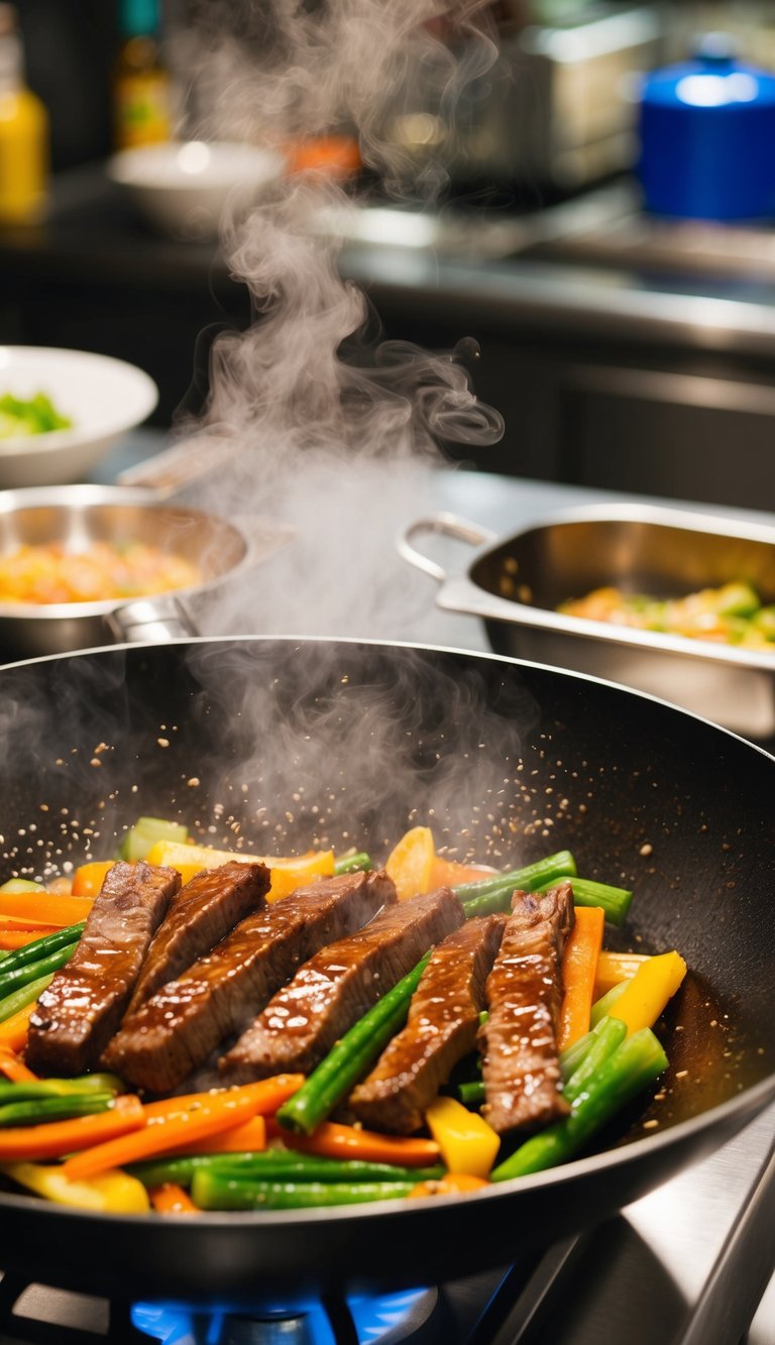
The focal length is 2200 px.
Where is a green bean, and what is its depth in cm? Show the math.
Location: (277, 1167)
Edges: (128, 1167), (443, 1170)
Size in pixels = √((443 − 128)² + (1170 − 1167)²) = 315 px
Real size ≈ 9.5 cm
Distance = focal length × real size / size in pixels = 2200 × 9.5 / 315 = 66.3 cm
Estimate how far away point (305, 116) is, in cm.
229.3
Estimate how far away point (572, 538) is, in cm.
108.4
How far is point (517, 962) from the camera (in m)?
0.739
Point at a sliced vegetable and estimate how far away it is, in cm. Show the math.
Location: (286, 1194)
Edges: (192, 1191), (407, 1194)
Size in pixels = √((407 − 192)² + (1194 − 1191)²) = 215 px
Real size ≈ 6.4 cm
Distance = focal length × real size / size in pixels = 2200 × 6.4 / 215 = 65.5 cm
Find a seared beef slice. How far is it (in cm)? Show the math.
Location: (238, 978)
Edges: (120, 1073), (383, 873)
Size in pixels = √((383 − 120)² + (1073 − 873)²) = 330 px
Real size ≈ 10.9 cm
Distance = focal length × real size / size in pixels = 2200 × 10.9 / 330 = 72.7 cm
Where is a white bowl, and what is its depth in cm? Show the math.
Location: (194, 182)
Edges: (115, 182), (282, 175)
Size in pixels = √((282 − 115)² + (182 − 175)²) = 167 px
Real size ≈ 14.9 cm
Distance = focal length × real size / size in pixels = 2200 × 14.9 / 167 = 196.3 cm
